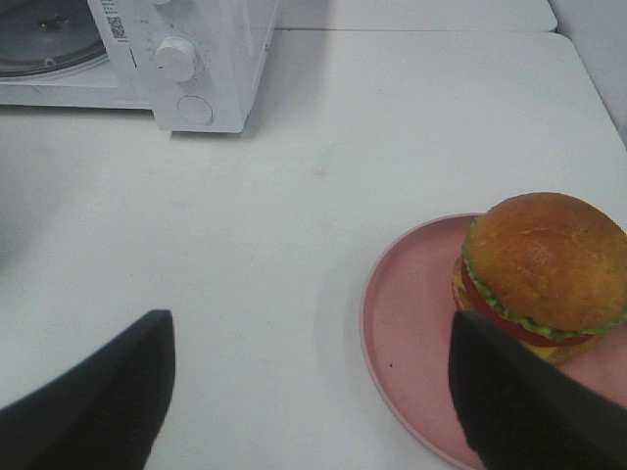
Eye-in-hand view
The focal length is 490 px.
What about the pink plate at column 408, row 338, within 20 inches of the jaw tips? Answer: Yes
